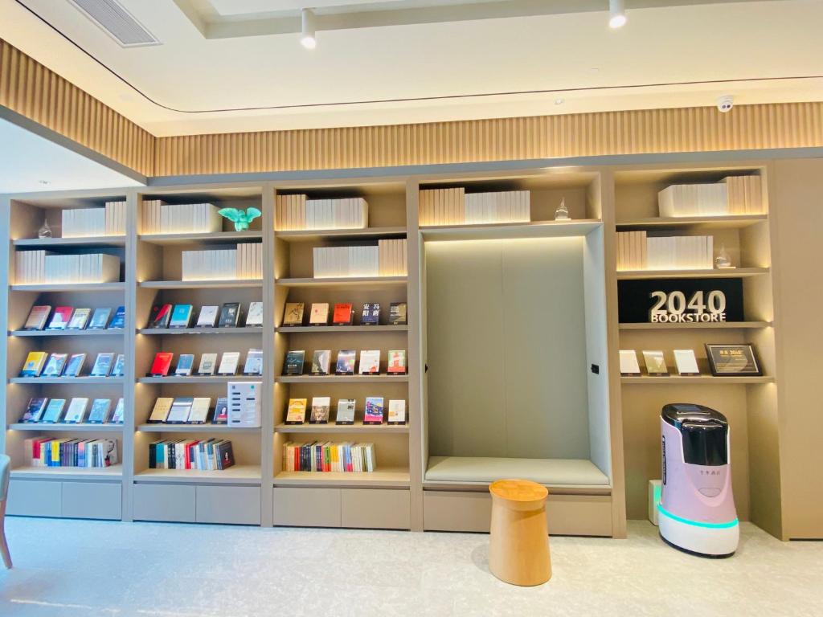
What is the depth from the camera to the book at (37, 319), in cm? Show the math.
Opposite edges: (43, 305), (32, 330)
Actual span across the line of sight ≈ 25.2 cm
Span in pixels = sqrt((43 - 32)^2 + (330 - 305)^2) = 27 px
Focal length ≈ 430 px
Distance = focal length * actual span / span in pixels = 430 * 25.2 / 27 = 401.3 cm
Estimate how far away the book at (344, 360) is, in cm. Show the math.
Opposite edges: (345, 350), (345, 375)
Actual span across the line of sight ≈ 21.1 cm
Span in pixels = 375 - 350 = 25 px
Distance = focal length * actual span / span in pixels = 430 * 21.1 / 25 = 362.9 cm
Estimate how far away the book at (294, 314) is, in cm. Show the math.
Opposite edges: (293, 302), (293, 326)
Actual span across the line of sight ≈ 21.1 cm
Span in pixels = 326 - 302 = 24 px
Distance = focal length * actual span / span in pixels = 430 * 21.1 / 24 = 378.0 cm
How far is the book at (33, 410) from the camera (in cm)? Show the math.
Opposite edges: (40, 397), (29, 423)
Actual span across the line of sight ≈ 24.9 cm
Span in pixels = sqrt((40 - 29)^2 + (423 - 397)^2) = 28 px
Distance = focal length * actual span / span in pixels = 430 * 24.9 / 28 = 382.4 cm
